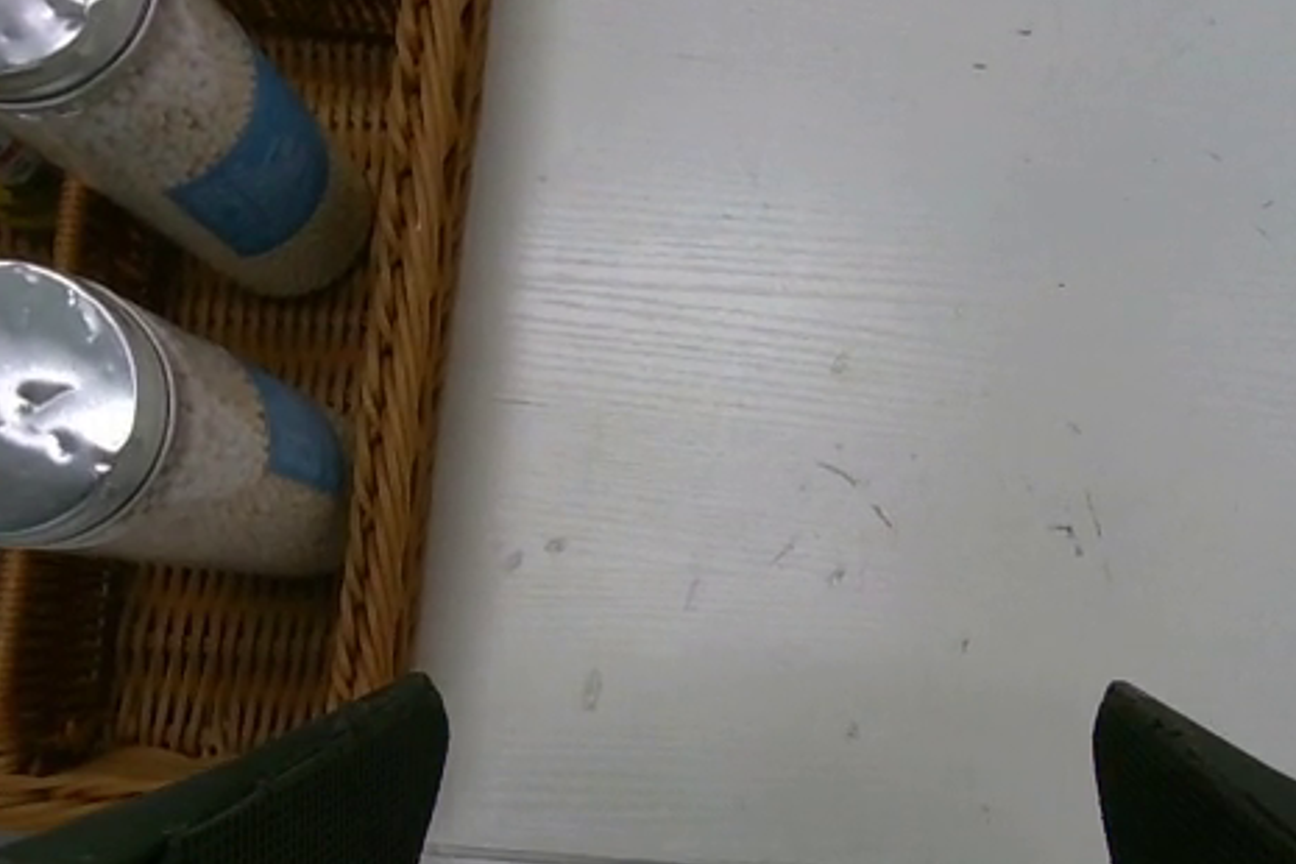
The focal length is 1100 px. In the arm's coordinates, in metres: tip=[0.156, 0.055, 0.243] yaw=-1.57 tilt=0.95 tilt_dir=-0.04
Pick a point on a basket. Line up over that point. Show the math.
Basket: pixel (82, 681)
Going straight down, the gripper lands at: (749, 672)
Gap right in the image ≈ -0.212 m
Gap up in the image ≈ -0.005 m
Image right, in the arm's axes = (cos(yaw), sin(yaw)) = (cos(-1.57), sin(-1.57)) = (0.001, -1.000)
Image up, in the arm's axes = (-sin(yaw), cos(yaw)) = (1.000, 0.001)
Move = gap right × image right + gap up × image up = -0.212 × (0.001, -1.000) + (-0.005) × (1.000, 0.001) = (-0.005, 0.212) m
New position = tip + move = (0.156, 0.055) + (-0.005, 0.212) = (0.151, 0.267) m
Length of the move = √((-0.005)² + 0.212²) = 0.212 m
Already lined up (within 0.02 m)? 0.212 ≥ 0.02, so no
